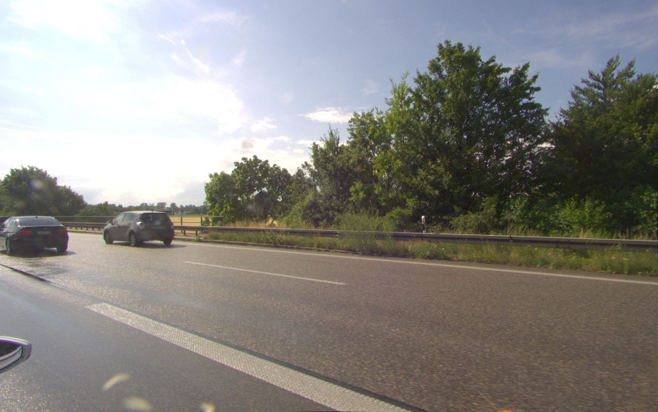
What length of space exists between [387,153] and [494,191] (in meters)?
7.06

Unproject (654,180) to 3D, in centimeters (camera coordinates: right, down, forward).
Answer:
(1220, -116, 1264)

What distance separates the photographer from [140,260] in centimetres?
1061

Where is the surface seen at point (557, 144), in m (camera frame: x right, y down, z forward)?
(10.99, -3.13, 16.21)

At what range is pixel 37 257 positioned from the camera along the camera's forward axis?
11774 millimetres

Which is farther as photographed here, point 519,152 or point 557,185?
point 557,185

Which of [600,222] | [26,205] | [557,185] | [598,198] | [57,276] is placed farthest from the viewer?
[26,205]

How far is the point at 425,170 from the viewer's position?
16.5 m

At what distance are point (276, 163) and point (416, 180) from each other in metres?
18.2

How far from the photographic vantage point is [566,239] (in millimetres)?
9501

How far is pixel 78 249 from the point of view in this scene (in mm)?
14337

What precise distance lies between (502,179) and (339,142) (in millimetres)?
9323

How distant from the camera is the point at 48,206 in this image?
5474 cm

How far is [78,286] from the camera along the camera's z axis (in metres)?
7.02

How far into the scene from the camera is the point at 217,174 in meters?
28.6

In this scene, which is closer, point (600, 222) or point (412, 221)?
point (600, 222)

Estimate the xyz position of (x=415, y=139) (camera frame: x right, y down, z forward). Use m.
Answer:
(4.85, -3.95, 18.97)

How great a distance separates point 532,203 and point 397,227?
562 cm

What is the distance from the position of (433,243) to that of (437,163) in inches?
243

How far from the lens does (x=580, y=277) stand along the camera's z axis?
7.77m

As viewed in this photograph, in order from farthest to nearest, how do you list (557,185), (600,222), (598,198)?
(557,185), (598,198), (600,222)

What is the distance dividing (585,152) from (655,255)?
7.61 meters

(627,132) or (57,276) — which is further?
(627,132)
